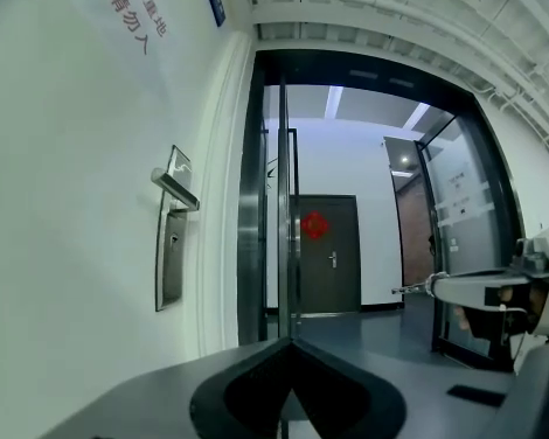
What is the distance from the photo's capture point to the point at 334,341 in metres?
1.688

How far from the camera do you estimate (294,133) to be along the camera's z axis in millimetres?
1803

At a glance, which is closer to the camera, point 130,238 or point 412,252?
point 130,238

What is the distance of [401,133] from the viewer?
3.903m

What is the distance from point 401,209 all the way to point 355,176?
4.268 ft

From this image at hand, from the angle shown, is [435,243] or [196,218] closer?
[196,218]

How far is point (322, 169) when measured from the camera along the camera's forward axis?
370.2cm

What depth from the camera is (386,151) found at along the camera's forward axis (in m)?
3.779

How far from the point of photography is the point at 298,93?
350.7cm

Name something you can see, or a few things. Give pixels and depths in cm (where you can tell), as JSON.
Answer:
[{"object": "thin key", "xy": [412, 288]}, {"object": "lock plate", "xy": [169, 256], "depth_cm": 31.2}]

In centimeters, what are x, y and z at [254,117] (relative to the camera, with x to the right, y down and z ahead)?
(-10.8, -52.7, 86.6)

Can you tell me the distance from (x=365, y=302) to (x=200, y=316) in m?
3.337

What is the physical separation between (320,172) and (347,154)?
828 mm

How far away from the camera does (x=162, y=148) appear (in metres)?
0.318

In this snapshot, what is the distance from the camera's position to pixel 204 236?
1.334 feet

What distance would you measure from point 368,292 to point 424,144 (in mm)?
2598

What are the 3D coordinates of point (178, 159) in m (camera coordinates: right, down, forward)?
(-0.209, -0.136, 0.362)

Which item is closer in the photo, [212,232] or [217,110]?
[212,232]
